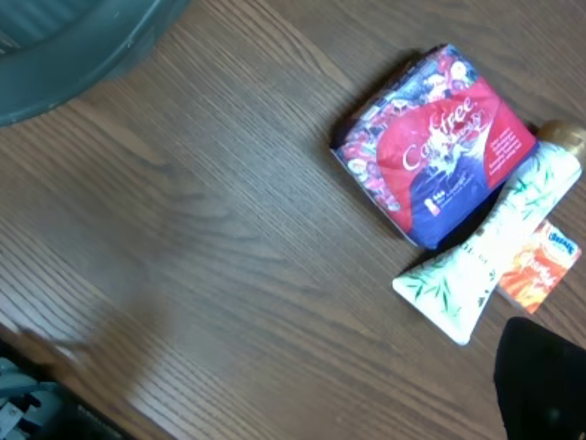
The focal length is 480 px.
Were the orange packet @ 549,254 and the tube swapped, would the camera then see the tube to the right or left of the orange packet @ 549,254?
Right
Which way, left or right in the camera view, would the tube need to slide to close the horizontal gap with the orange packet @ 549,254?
Right
